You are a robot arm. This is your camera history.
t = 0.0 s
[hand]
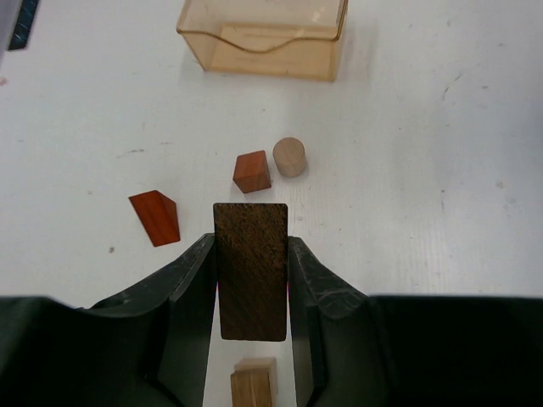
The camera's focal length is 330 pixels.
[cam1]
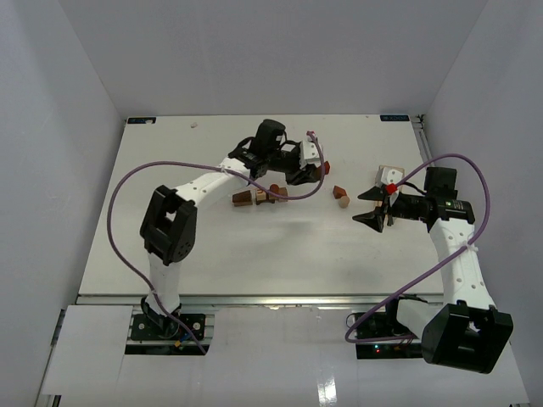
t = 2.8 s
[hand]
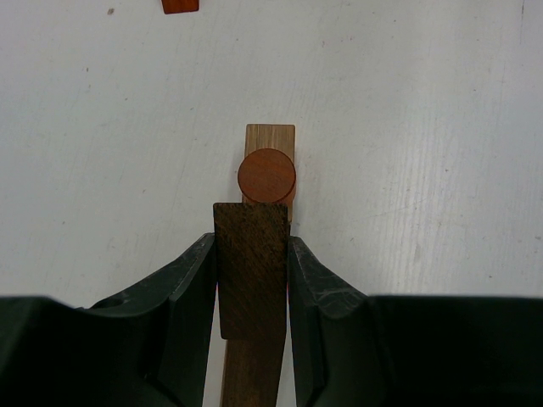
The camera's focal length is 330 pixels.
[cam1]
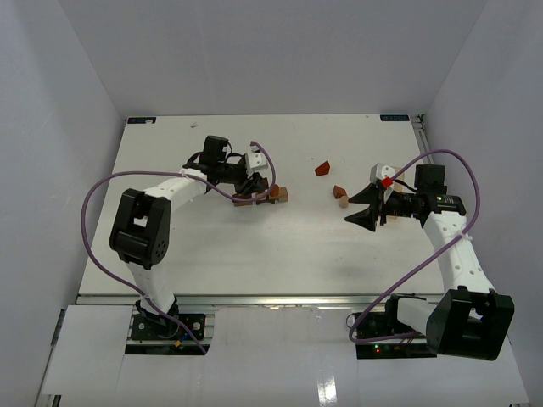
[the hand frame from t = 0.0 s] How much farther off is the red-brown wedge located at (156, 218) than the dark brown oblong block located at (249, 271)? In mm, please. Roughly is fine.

180 mm

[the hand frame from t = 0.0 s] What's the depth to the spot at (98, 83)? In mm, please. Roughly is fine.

412 mm

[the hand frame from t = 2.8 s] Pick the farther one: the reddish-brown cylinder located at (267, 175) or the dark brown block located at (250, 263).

the reddish-brown cylinder

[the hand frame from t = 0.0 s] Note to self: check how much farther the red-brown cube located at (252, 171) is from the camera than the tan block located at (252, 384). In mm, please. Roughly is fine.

56 mm

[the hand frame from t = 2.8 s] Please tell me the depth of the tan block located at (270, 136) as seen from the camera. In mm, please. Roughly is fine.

200 mm

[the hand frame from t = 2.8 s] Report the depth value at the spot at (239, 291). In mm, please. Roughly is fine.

144 mm

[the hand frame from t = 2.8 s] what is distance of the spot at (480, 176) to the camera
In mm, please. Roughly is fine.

229 mm

